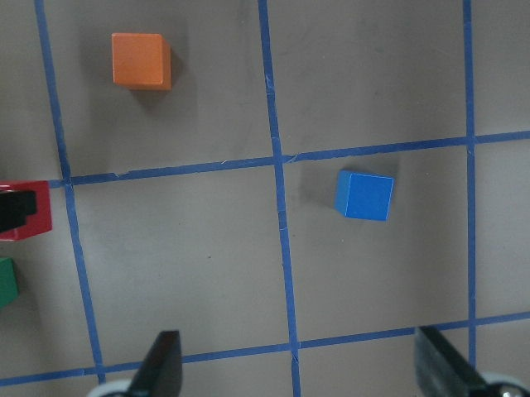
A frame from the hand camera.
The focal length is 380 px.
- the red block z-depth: 34.5 cm
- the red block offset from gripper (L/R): 21.8 cm to the left
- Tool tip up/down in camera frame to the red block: up
